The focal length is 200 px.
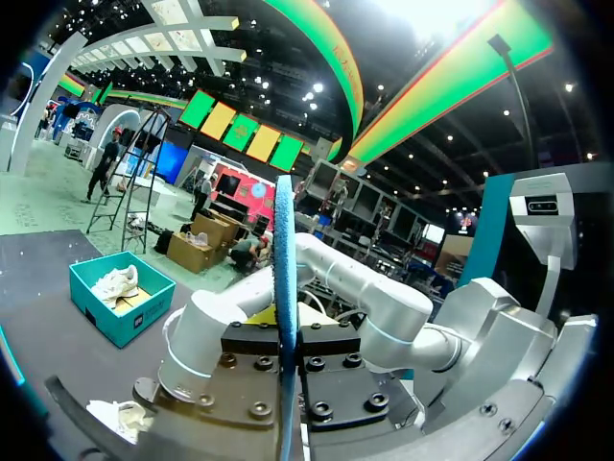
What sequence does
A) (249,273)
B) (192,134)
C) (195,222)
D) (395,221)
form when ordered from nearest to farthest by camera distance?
(395,221), (195,222), (249,273), (192,134)

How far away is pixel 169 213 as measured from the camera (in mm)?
4520

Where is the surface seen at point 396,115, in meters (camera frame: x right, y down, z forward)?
(2.326, -2.744, 3.928)

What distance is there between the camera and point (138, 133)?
64.86 inches

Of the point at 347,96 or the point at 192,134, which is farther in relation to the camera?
the point at 192,134

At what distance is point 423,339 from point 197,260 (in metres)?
2.888

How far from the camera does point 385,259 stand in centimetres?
239.5

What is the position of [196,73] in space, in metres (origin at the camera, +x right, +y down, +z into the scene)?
(-3.674, -5.533, 4.877)

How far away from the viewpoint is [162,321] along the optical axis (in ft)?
2.009

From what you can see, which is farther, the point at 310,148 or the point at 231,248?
the point at 310,148

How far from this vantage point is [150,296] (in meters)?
0.693

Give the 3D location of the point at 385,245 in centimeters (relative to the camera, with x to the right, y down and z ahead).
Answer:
(120.0, 21.8, 268.7)

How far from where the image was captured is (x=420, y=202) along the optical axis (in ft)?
21.858

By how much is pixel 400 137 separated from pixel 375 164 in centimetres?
217.3

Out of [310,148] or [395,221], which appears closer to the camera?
[395,221]

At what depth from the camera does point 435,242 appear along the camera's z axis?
235.16 inches

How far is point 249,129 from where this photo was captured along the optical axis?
6.391 meters

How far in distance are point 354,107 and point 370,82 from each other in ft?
2.725

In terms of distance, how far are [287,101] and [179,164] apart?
14.588 feet

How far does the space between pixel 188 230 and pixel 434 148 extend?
658.1 cm

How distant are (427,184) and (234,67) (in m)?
7.852

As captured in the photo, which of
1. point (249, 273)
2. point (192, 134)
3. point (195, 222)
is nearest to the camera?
point (195, 222)

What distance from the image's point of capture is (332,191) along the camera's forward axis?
2343 mm
